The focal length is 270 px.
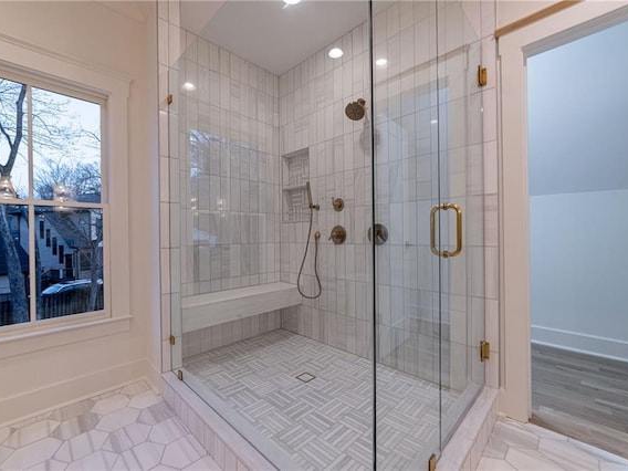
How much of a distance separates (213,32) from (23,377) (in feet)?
8.59

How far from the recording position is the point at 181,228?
1.94 m

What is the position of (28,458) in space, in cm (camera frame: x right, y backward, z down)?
(-129, -120, 101)

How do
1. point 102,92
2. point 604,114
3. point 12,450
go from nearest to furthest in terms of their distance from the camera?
point 12,450 → point 102,92 → point 604,114

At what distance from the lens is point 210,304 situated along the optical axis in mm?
2020

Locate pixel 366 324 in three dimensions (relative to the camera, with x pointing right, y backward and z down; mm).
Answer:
(332, -1777, 573)

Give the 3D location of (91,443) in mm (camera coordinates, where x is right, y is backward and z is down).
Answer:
(-1078, -1292, 1006)

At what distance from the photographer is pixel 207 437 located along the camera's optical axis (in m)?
1.26

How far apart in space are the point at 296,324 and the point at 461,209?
5.65 feet

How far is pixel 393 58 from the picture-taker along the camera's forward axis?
1.30 metres

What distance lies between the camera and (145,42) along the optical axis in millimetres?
1938

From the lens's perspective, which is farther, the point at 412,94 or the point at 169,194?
the point at 169,194

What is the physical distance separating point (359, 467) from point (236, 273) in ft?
5.55

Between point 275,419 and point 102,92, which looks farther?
point 102,92

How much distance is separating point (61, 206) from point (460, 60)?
2.52m

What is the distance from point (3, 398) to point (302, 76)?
3005mm

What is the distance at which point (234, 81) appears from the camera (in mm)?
2460

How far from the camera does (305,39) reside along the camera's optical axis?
7.45ft

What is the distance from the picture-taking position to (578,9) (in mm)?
1341

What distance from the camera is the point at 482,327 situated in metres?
1.62

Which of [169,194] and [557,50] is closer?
[169,194]

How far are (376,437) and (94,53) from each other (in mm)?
2645

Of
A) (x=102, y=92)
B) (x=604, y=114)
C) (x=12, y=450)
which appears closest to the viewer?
(x=12, y=450)
